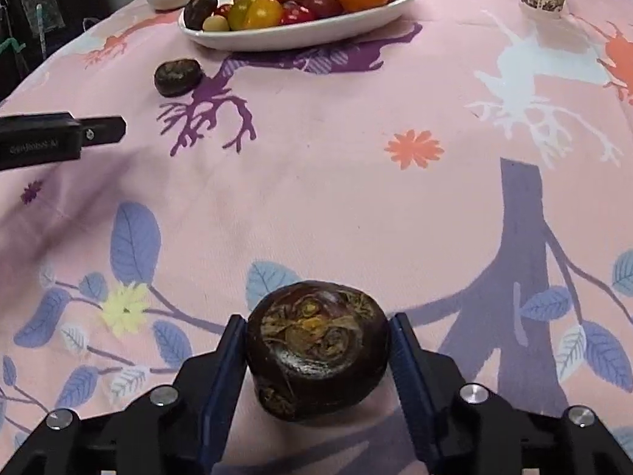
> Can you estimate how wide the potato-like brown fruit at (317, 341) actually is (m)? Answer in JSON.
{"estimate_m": 0.044}
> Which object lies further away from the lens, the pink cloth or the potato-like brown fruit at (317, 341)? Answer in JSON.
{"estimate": "pink cloth"}
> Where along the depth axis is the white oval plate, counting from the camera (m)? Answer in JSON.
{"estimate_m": 0.266}
